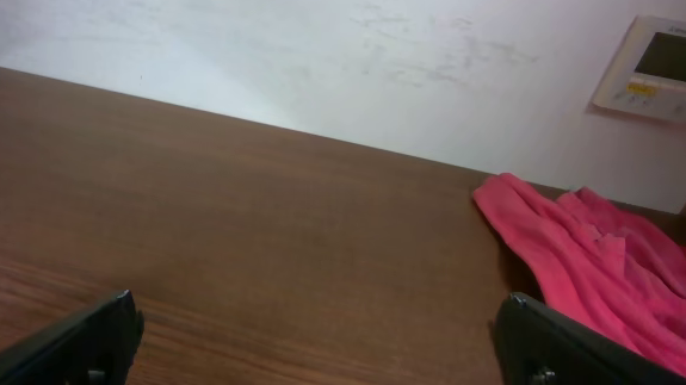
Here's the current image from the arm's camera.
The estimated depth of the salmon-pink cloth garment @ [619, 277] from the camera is 37 cm.
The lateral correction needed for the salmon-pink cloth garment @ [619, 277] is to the right.
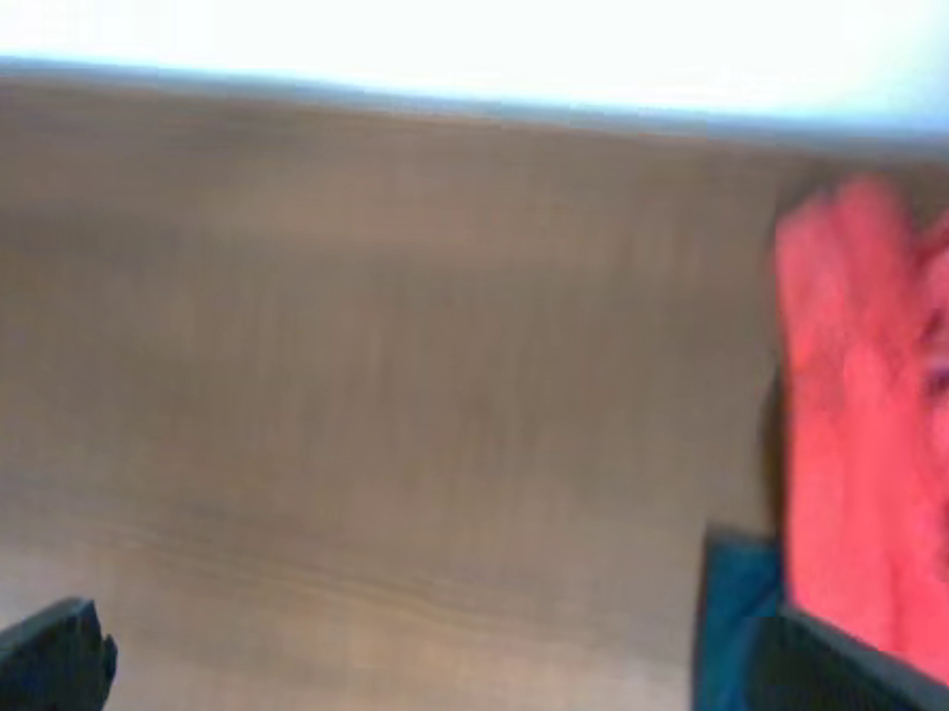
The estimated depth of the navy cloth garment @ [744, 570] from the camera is 45 cm.
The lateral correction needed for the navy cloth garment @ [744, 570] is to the right.
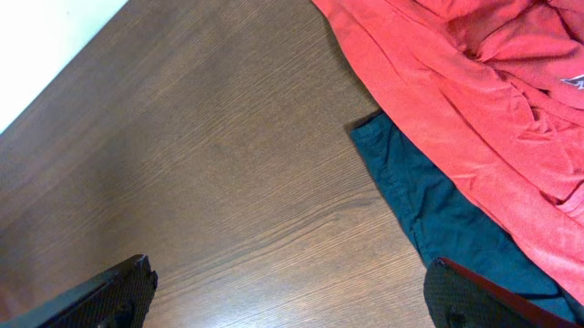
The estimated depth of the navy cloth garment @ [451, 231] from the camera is 31 cm.
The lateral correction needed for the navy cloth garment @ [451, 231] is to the right.
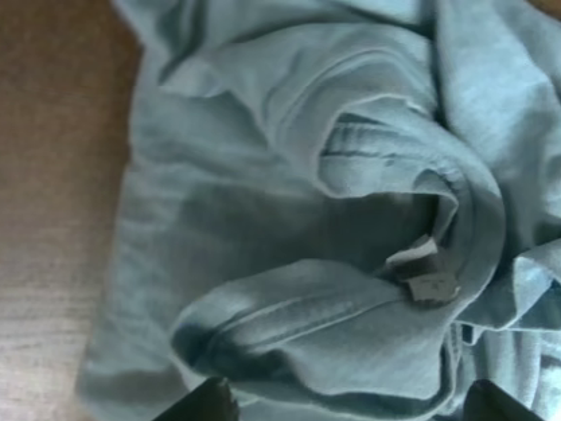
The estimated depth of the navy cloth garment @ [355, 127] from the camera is 15 cm.
